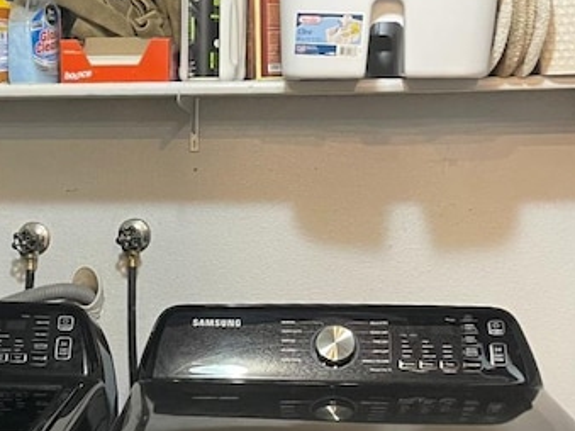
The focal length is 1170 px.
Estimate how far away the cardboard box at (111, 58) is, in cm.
190.3
